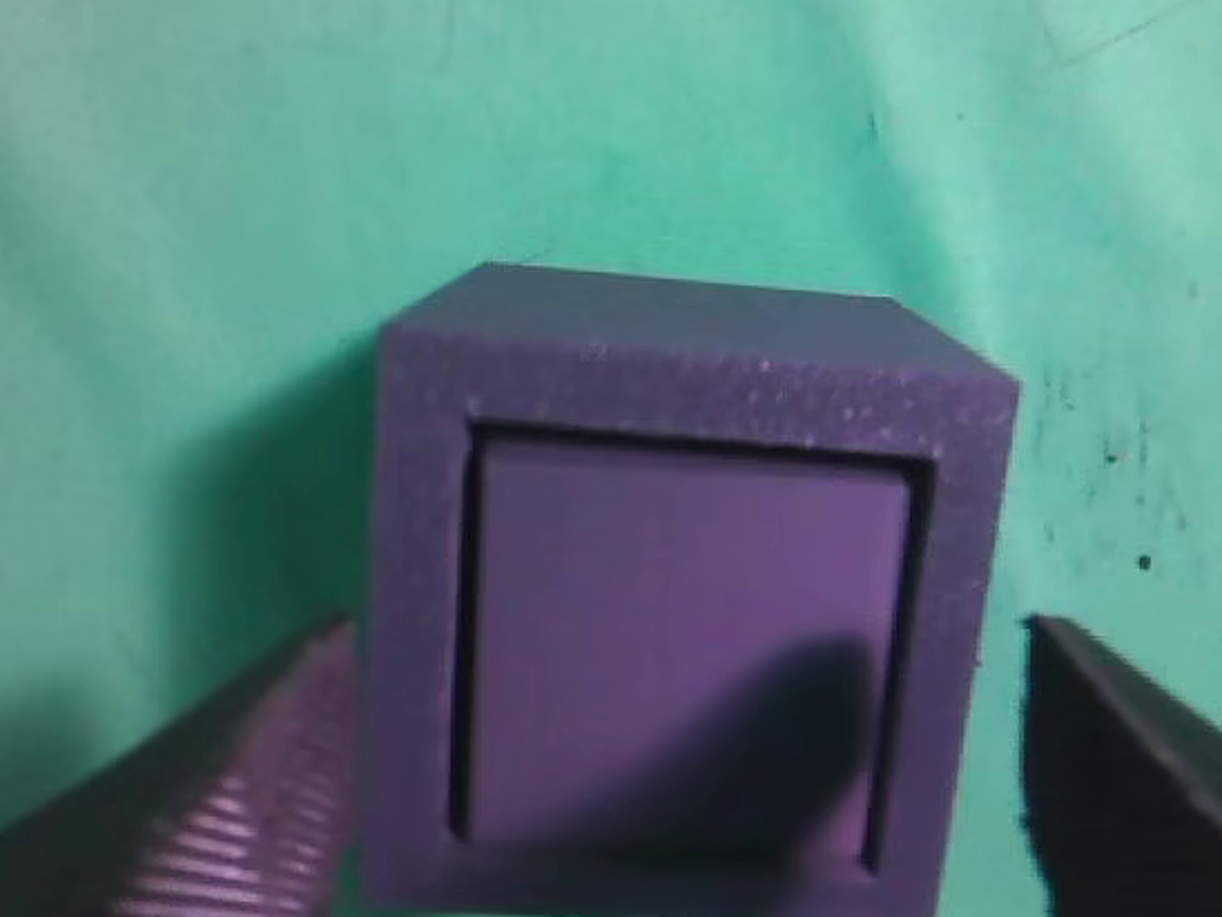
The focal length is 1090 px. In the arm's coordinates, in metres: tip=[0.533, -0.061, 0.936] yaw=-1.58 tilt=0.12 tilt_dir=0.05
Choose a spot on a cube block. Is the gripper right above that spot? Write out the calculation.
Cube block: at (663, 549)
Spot straight below the gripper: (679, 517)
Gap right in the picture ~ -0.002 m
Gap up in the picture ~ -0.004 m
Picture right, in the arm's axes = (cos(yaw), sin(yaw)) = (cos(-1.58), sin(-1.58)) = (-0.009, -1.000)
Picture up, in the arm's axes = (-sin(yaw), cos(yaw)) = (1.000, -0.009)
Move = gap right * picture right + gap up * picture up = -0.002 * (-0.009, -1.000) + (-0.004) * (1.000, -0.009) = (-0.004, 0.002) m
Target = tip + move = (0.533, -0.061) + (-0.004, 0.002) = (0.529, -0.059) m
Length of the move = sqrt((-0.004)**2 + 0.002**2) = 0.004 m
Lined up (within 0.02 m)? 0.004 < 0.02, so yes
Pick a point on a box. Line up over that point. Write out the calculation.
Box: at (687, 639)
Spot straight below the gripper: (679, 517)
Gap right in the picture ~ 0.001 m
Gap up in the picture ~ -0.017 m
Picture right, in the arm's axes = (cos(yaw), sin(yaw)) = (cos(-1.58), sin(-1.58)) = (-0.009, -1.000)
Picture up, in the arm's axes = (-sin(yaw), cos(yaw)) = (1.000, -0.009)
Move = gap right * picture right + gap up * picture up = 0.001 * (-0.009, -1.000) + (-0.017) * (1.000, -0.009) = (-0.017, -0.001) m
Target = tip + move = (0.533, -0.061) + (-0.017, -0.001) = (0.516, -0.062) m
Length of the move = sqrt((-0.017)**2 + (-0.001)**2) = 0.017 m
Lined up to begin with (within 0.02 m)? 0.017 < 0.02, so yes
